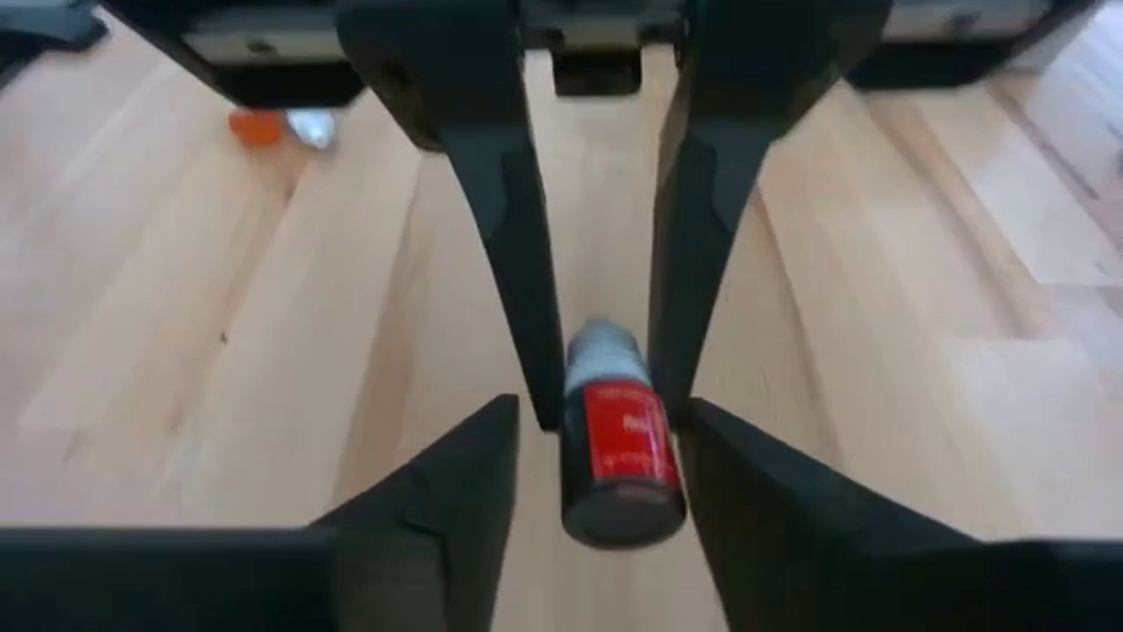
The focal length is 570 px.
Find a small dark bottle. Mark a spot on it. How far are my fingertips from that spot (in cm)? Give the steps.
Where the fingertips would meet: pixel (612, 416), depth ≈ 10.9 cm
Small dark bottle: pixel (622, 488), depth ≈ 8.1 cm
Forward = object depth - fingertip depth = 8.1 - 10.9 = -2.8 cm
Right of the fingertips ≈ -0.1 cm
Down from the fingertips ≈ 0.6 cm
Straight-line distance = √(forward² + right² + down²) = √((-2.8)² + (-0.1)² + 0.6²) = 2.9 cm
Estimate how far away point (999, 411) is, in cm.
17.1
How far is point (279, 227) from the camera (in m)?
0.207
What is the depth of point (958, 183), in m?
0.240
